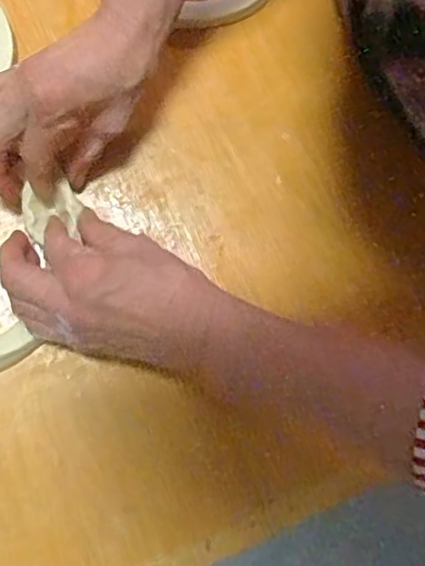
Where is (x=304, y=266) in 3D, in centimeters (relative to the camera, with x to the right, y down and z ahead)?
(6.1, -1.3, 43.4)

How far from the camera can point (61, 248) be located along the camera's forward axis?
345 mm

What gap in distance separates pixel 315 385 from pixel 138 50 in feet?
0.783

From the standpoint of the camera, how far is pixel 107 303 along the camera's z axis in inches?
13.05

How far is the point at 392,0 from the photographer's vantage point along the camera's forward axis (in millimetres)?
372

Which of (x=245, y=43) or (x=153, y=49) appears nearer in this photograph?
(x=153, y=49)

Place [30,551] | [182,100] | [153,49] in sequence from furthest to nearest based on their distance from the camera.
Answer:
1. [182,100]
2. [30,551]
3. [153,49]

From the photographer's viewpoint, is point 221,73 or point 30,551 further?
point 221,73

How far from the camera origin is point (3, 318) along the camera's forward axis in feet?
1.287

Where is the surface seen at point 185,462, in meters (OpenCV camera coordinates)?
(-0.020, 0.108, 0.413)

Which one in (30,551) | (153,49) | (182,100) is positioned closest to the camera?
(153,49)

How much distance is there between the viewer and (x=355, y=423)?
16.24 inches

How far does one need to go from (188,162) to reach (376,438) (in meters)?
0.208

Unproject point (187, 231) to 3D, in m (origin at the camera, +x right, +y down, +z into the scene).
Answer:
(-0.018, -0.036, 0.421)

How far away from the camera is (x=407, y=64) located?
382 millimetres

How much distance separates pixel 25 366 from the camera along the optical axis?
40.7cm

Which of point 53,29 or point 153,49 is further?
point 53,29

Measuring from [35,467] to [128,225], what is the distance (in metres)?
0.164

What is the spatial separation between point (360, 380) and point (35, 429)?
0.683 ft

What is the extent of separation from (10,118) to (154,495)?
0.809 feet

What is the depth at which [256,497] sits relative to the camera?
407mm

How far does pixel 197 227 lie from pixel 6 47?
195 mm

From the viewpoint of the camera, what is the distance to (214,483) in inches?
16.13
